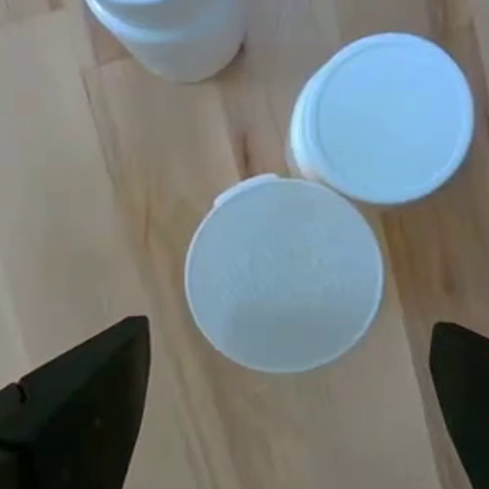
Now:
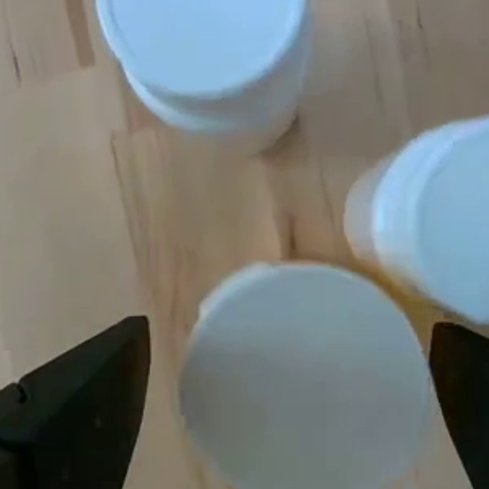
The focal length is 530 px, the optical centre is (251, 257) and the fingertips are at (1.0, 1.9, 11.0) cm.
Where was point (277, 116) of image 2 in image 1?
[221, 35]
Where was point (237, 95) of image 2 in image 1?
out of view
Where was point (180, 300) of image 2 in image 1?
[152, 216]
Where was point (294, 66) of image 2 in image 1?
out of view
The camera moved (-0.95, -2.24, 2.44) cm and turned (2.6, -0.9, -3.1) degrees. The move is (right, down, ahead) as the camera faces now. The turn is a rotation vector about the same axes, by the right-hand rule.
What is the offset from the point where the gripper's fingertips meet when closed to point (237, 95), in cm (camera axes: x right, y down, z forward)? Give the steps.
Match in image 1: out of view, so can't triangulate
Depth: about 9.1 cm
Right of the camera = (x - centre x) * depth / focal length = (237 - 251) * 9.1 / 530 = -0.2 cm
Down from the camera = (y - centre y) * depth / focal length = (95 - 257) * 9.1 / 530 = -2.8 cm
Offset = (right, down, depth) - fingertips = (-0.2, -2.8, 9.1) - (1.0, 1.9, 11.0) = (-1.2, -4.7, -1.9) cm
Between the fingers? no
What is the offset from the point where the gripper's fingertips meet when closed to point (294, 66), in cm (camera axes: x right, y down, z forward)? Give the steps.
Match in image 1: out of view, so can't triangulate
Depth: about 9.8 cm
Right of the camera = (x - centre x) * depth / focal length = (294 - 251) * 9.8 / 530 = 0.8 cm
Down from the camera = (y - centre y) * depth / focal length = (66 - 257) * 9.8 / 530 = -3.5 cm
Offset = (right, down, depth) - fingertips = (0.8, -3.5, 9.8) - (1.0, 1.9, 11.0) = (-0.2, -5.4, -1.2) cm
Between the fingers? no
